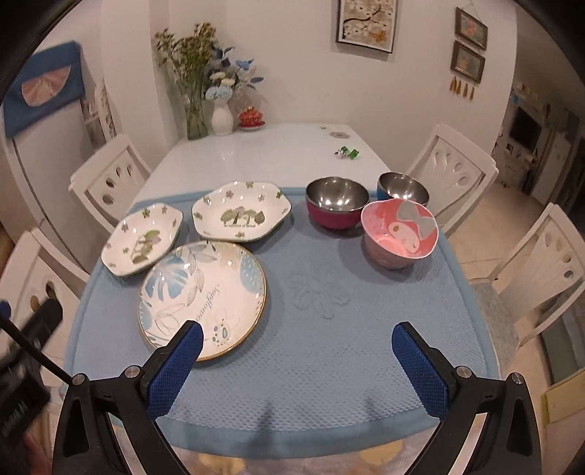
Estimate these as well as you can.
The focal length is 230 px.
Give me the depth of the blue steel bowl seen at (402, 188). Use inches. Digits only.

17.6

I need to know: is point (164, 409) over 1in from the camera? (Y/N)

Y

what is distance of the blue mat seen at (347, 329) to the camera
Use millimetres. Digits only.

290

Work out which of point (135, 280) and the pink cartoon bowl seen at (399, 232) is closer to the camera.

point (135, 280)

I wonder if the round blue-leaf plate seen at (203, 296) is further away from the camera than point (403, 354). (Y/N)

Y

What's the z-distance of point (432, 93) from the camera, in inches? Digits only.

29.2

